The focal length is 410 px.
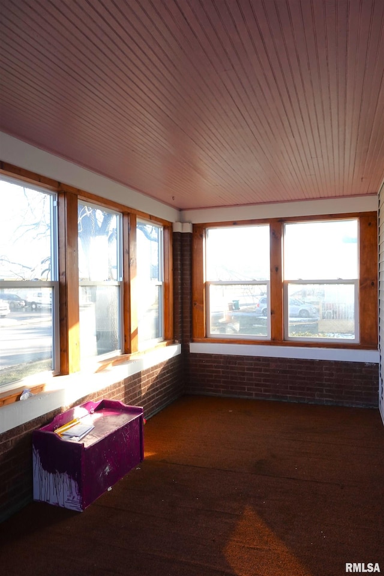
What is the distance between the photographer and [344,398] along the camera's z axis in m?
5.61

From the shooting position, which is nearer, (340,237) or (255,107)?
(255,107)

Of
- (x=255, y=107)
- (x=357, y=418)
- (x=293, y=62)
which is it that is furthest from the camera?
(x=357, y=418)

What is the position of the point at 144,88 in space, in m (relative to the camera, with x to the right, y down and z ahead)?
(-0.29, -1.22, 2.52)

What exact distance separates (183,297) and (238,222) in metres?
1.41

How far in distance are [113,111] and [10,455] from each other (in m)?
2.62

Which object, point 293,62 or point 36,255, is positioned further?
point 36,255

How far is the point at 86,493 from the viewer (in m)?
3.18

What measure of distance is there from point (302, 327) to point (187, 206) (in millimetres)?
2428

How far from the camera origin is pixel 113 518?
3014 millimetres

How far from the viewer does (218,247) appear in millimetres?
6336

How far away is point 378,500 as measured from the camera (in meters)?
3.19

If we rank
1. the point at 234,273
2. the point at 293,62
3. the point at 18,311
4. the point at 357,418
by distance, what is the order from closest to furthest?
the point at 293,62, the point at 18,311, the point at 357,418, the point at 234,273

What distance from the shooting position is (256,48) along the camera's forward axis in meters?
2.12

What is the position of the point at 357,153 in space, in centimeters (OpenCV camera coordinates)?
(153, -124, 381)

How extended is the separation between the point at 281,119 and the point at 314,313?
135 inches

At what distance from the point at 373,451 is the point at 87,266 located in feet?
11.3

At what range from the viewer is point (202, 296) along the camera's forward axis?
6.36 metres

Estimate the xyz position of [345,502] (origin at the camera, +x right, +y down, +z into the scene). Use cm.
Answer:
(118, 165, 318)

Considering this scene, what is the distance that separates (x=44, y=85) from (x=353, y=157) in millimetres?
2835

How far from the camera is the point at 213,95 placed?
2.62 m

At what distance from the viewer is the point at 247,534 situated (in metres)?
2.79

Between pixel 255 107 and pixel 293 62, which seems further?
pixel 255 107
